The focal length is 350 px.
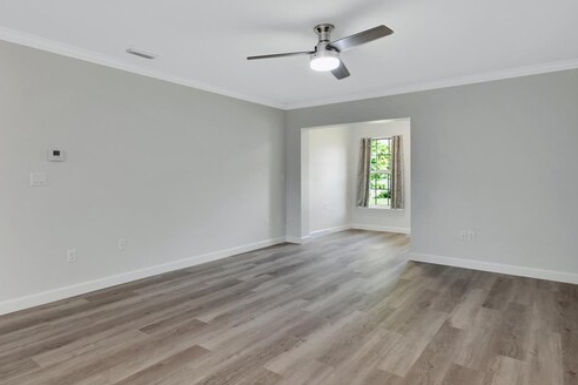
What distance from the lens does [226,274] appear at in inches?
173

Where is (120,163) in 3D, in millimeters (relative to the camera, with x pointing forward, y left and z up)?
(3924, 1919, 325)

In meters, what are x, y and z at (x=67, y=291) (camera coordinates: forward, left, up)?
(3.45, 2.24, -1.00)

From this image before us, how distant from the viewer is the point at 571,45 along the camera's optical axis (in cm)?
360

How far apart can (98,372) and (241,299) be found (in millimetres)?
1528

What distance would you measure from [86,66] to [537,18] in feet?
13.8

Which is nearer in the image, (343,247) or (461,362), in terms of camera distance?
(461,362)

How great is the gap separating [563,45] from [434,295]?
2794mm

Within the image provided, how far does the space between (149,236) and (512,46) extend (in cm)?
446

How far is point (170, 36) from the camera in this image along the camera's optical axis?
327 centimetres

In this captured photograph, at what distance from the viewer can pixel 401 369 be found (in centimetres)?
227

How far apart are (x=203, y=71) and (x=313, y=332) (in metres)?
3.28

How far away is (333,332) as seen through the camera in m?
2.78

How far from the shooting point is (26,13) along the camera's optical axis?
274cm

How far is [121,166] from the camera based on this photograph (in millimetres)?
3934

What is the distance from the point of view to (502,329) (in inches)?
114

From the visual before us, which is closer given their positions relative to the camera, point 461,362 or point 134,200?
point 461,362

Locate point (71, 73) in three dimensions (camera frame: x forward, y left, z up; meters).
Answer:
(3.48, 2.21, 1.20)

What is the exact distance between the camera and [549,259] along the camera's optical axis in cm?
428

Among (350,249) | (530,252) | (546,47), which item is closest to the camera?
(546,47)

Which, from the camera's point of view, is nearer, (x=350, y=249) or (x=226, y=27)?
(x=226, y=27)

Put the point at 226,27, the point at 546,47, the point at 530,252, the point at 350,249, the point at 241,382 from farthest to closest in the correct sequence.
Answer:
1. the point at 350,249
2. the point at 530,252
3. the point at 546,47
4. the point at 226,27
5. the point at 241,382

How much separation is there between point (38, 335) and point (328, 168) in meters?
6.21
